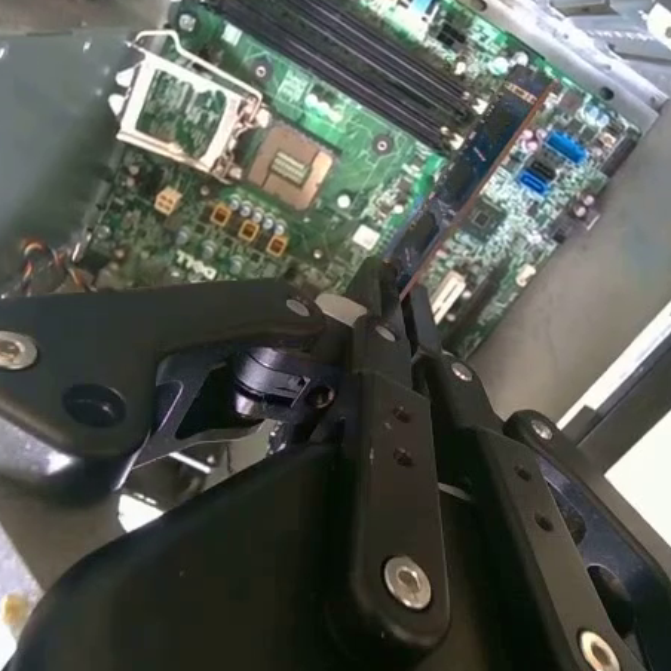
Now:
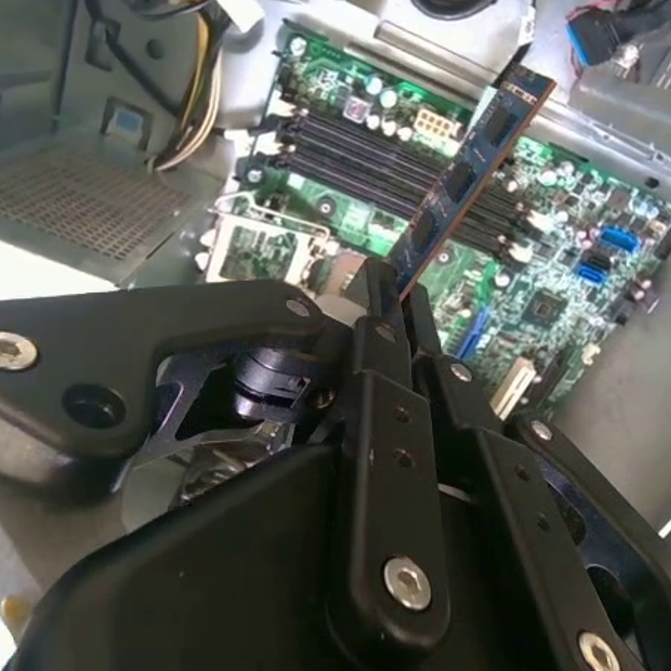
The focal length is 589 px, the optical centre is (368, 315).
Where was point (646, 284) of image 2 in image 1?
[589, 200]
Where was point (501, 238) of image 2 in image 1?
[443, 128]
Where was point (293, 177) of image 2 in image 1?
[228, 29]
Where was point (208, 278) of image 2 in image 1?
[122, 128]
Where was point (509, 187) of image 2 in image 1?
[457, 70]
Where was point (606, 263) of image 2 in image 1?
[550, 173]
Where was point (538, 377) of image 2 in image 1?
[467, 293]
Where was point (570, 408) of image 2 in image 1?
[499, 332]
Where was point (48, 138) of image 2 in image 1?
out of view
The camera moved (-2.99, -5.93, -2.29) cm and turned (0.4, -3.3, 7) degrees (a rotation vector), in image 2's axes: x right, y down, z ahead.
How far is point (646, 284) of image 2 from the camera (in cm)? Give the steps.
In image 1: (589, 200)
Lens distortion: small
Without the rotation = (589, 200) rotated by (-0.4, 3.3, -7) degrees = (612, 173)
Shift in y = 173 − 284 = -111 px
Pixels from centre = 173 − 315 = -142 px
Depth = (focal length × move down − pixels from centre × move ahead) ÷ shift = (589 × (-5.93) − (-142) × (-2.29)) ÷ (-111) = (-3492.77 − 325.18) ÷ (-111) = -3817.95 ÷ (-111) = 34.4 cm
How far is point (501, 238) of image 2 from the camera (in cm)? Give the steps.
In image 1: (443, 128)
Lens distortion: small
Without the rotation = (443, 128) rotated by (-0.4, 3.3, -7) degrees = (454, 121)
Shift in y = 121 − 238 = -117 px
Pixels from centre = 121 − 315 = -194 px
Depth = (focal length × move down − pixels from centre × move ahead) ÷ shift = (589 × (-5.93) − (-194) × (-2.29)) ÷ (-117) = (-3492.77 − 444.26) ÷ (-117) = -3937.03 ÷ (-117) = 33.6 cm
